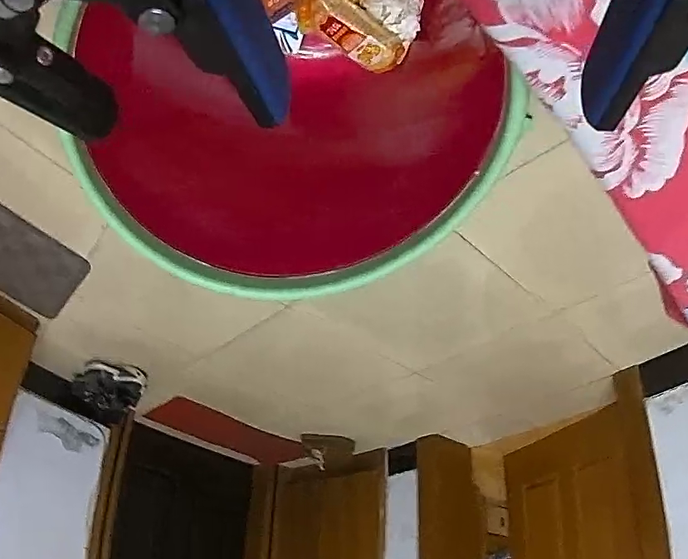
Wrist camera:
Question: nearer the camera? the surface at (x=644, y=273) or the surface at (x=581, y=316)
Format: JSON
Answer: {"estimate": "surface at (x=644, y=273)"}

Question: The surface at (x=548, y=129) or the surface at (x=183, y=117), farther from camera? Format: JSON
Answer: {"estimate": "surface at (x=548, y=129)"}

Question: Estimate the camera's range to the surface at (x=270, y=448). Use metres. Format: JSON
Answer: {"estimate_m": 2.31}

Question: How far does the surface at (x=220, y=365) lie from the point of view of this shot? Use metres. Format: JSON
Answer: {"estimate_m": 1.64}

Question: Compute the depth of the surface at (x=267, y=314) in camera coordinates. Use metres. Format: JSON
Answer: {"estimate_m": 1.36}

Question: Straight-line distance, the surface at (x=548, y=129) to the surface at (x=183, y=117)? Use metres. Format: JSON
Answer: {"estimate_m": 0.69}

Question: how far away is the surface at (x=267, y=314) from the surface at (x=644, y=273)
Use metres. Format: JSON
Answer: {"estimate_m": 0.98}

